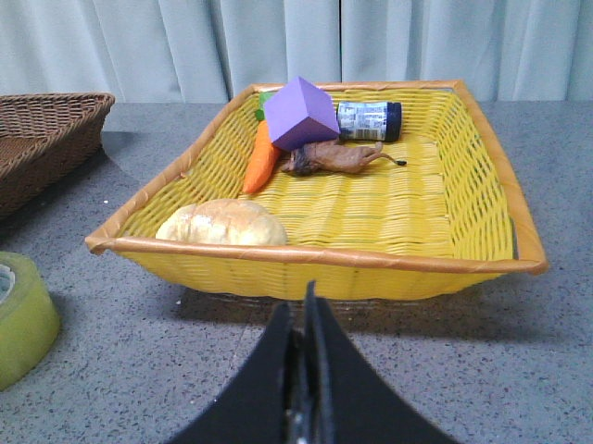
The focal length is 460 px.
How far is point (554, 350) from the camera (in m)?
0.300
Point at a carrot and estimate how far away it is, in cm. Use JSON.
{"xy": [264, 156], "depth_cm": 50.5}
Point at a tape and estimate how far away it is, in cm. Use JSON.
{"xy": [30, 319], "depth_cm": 31.7}
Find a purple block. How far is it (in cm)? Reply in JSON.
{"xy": [301, 117], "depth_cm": 48.9}
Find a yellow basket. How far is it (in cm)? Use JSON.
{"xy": [435, 226], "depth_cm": 41.1}
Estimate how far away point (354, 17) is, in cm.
67.4
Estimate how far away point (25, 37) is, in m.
0.812
